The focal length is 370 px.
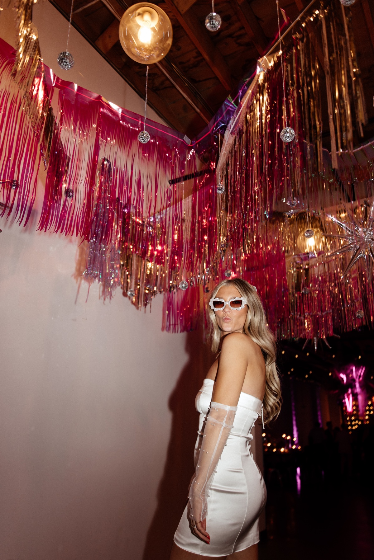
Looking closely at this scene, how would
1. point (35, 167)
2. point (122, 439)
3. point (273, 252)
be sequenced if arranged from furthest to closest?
point (273, 252)
point (122, 439)
point (35, 167)

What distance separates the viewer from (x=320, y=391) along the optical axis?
14102mm

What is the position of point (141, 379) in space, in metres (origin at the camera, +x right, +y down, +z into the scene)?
(-0.37, 0.80, 2.96)

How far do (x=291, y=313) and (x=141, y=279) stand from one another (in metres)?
1.60

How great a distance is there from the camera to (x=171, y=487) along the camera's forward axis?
3.05 metres

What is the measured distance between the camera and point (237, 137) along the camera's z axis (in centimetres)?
192

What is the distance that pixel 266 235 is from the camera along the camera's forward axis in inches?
118

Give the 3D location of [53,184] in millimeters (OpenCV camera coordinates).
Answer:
(-635, -455, 1745)

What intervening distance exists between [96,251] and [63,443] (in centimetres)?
124

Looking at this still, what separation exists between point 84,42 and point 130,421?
3.01m

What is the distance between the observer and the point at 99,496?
2.38 metres

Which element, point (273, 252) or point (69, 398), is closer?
point (69, 398)

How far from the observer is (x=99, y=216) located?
201 centimetres

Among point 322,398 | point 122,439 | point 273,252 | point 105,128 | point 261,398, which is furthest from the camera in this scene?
point 322,398

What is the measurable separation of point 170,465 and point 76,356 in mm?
1371

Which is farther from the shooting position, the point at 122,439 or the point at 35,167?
the point at 122,439

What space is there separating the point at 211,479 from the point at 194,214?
1.47 meters

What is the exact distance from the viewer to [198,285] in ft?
10.2

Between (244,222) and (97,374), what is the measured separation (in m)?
1.45

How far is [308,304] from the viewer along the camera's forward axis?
3.57 m

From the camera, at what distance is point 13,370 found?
6.67 ft

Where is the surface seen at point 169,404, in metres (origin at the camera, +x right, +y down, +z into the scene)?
(-0.15, 1.09, 3.22)

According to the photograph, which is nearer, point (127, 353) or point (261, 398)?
point (261, 398)
